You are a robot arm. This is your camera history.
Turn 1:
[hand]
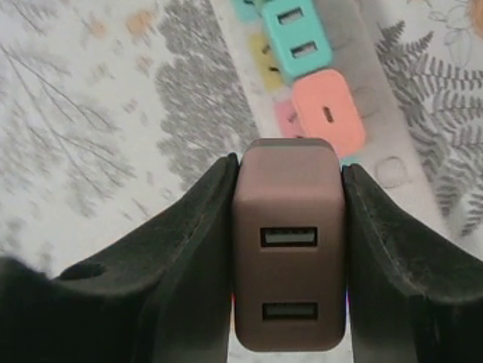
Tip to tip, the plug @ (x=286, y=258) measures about 5.1 centimetres.
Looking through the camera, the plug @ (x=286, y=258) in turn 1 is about 12.2 centimetres away.
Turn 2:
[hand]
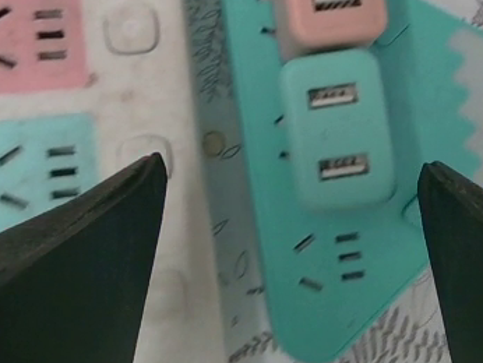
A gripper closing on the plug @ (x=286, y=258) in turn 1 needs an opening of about 2.5 centimetres.
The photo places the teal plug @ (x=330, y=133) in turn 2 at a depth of 13.7 centimetres.
